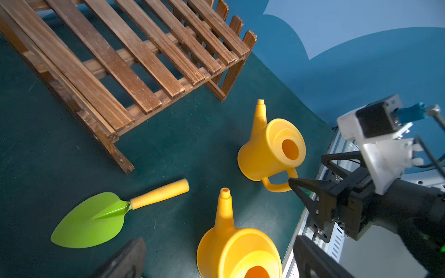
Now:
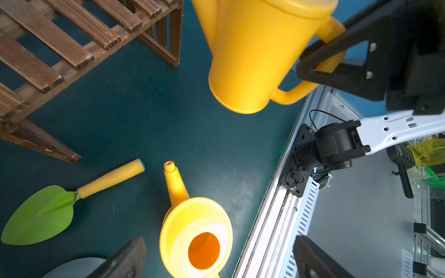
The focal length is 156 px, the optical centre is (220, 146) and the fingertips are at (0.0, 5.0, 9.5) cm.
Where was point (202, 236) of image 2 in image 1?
[255, 269]
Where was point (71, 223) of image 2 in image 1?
[118, 233]
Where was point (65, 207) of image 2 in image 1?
[117, 215]
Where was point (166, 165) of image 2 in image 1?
[222, 191]
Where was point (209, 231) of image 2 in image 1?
[262, 265]
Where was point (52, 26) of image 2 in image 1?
[158, 62]
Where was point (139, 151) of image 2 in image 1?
[184, 172]
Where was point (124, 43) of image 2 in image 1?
[204, 81]
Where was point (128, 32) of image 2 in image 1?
[210, 74]
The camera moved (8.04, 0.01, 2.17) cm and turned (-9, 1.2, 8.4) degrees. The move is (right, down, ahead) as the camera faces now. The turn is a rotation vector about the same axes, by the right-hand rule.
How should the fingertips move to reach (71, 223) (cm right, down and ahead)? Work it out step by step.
Match in image 1: (118, 233)
Lens distortion: small
Corrected for the turn = (118, 233) rotated by (9, -1.2, -8.4) degrees = (133, 217)
Disparity in x = 133 - 71 = 62 px
Pixels from centre = 133 - 220 = -87 px
Depth = (focal length * move right - pixels from centre * move ahead) / disparity = (156 * 8.04 - (-87) * 2.17) / 62 = (1254.24 - (-188.79)) / 62 = 1443.03 / 62 = 23.3 cm
Right of the camera ≈ -22.4 cm
Down from the camera ≈ 10.8 cm
From the fingertips = (right, down, depth) - fingertips = (-22.4, 10.8, 23.3) - (0.0, 5.0, 9.5) = (-22.4, 5.8, 13.8) cm
Between the fingers? no
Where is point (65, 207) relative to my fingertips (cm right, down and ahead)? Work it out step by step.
Match in image 1: (117, 215)
Lens distortion: small
Corrected for the turn = (117, 215) rotated by (9, -1.2, -8.4) degrees = (128, 202)
Disparity in x = 128 - 65 = 63 px
Pixels from centre = 128 - 220 = -92 px
Depth = (focal length * move right - pixels from centre * move ahead) / disparity = (156 * 8.04 - (-92) * 2.17) / 63 = (1254.24 - (-199.64)) / 63 = 1453.88 / 63 = 23.1 cm
Right of the camera ≈ -23.1 cm
Down from the camera ≈ 8.3 cm
From the fingertips = (right, down, depth) - fingertips = (-23.1, 8.3, 23.1) - (0.0, 5.0, 9.5) = (-23.1, 3.3, 13.6) cm
Between the fingers? no
